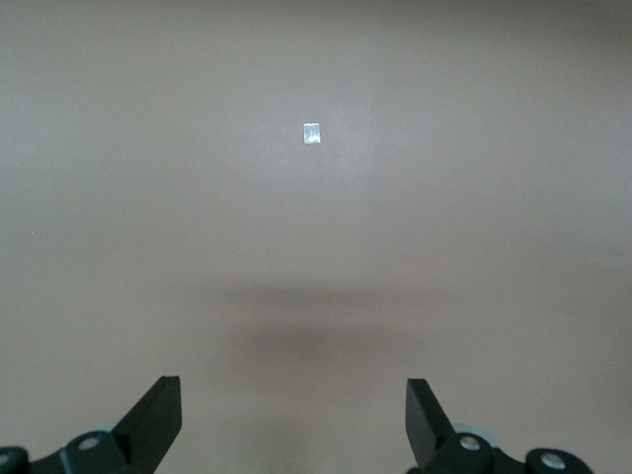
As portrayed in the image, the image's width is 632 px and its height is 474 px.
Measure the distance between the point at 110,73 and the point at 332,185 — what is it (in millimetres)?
383

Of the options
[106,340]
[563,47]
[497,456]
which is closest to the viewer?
[497,456]

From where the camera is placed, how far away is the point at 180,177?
60.0 cm

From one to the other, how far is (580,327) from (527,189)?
0.24 meters

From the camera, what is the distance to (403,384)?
0.63m

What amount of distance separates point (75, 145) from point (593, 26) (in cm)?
80.5

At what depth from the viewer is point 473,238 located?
598 millimetres

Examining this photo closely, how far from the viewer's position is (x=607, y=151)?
0.58m

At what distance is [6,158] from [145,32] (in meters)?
0.30

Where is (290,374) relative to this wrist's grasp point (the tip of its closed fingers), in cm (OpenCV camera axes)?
(-3.6, 15.9, 46.8)

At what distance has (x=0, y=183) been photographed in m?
0.61

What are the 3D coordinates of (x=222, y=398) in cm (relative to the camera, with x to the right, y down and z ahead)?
(-16.2, 26.4, 64.0)

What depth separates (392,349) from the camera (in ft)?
2.04

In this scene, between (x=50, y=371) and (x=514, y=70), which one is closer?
(x=514, y=70)

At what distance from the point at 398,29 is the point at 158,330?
60.4 cm

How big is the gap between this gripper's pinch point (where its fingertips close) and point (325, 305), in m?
0.46

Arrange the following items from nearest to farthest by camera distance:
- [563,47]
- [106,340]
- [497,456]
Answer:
1. [497,456]
2. [563,47]
3. [106,340]

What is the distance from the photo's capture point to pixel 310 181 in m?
0.59

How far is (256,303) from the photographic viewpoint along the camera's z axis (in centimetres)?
62.0

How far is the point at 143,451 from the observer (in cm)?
12.1

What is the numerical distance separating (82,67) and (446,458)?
27.81 inches

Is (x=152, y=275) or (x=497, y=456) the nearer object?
(x=497, y=456)

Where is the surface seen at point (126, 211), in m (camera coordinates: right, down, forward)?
(-0.307, -0.047, 0.608)

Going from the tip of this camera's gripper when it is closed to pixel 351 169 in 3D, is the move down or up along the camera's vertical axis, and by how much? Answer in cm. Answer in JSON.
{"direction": "up", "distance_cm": 17.3}

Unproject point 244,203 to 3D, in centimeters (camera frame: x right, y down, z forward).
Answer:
(-11.7, -5.9, 60.2)

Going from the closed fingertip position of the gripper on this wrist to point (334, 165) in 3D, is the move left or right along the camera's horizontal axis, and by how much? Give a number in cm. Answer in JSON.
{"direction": "right", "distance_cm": 3.4}
